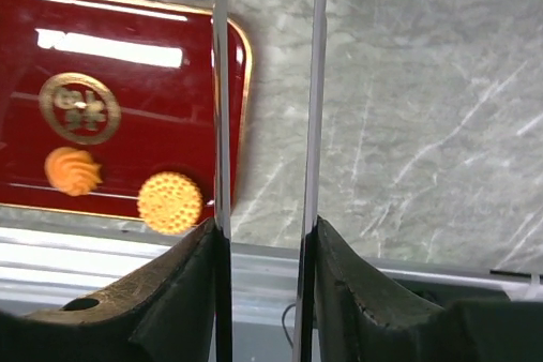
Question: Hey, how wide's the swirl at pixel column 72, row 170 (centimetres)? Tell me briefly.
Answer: roughly 4.0cm

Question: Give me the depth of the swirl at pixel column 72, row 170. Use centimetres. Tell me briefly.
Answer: The swirl at pixel column 72, row 170 sits about 31.9cm away.

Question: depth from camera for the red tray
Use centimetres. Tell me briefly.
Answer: 28.6cm or so.

